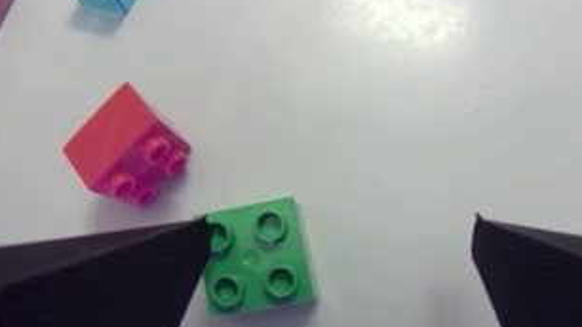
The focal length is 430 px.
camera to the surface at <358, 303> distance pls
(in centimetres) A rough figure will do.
14

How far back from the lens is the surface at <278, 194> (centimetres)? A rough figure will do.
15

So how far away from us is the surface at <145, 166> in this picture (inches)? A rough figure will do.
5

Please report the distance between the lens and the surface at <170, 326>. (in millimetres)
88

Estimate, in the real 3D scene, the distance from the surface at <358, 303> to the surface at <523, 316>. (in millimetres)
65

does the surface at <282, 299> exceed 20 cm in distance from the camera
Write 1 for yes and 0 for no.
0

